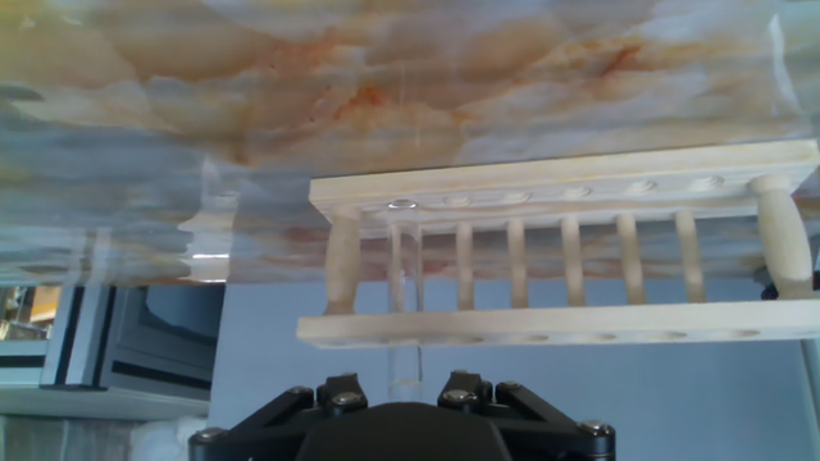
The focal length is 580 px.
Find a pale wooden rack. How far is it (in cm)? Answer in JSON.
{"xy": [682, 185], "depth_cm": 27.0}
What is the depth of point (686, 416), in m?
0.579
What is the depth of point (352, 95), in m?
0.224
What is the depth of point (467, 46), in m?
0.196
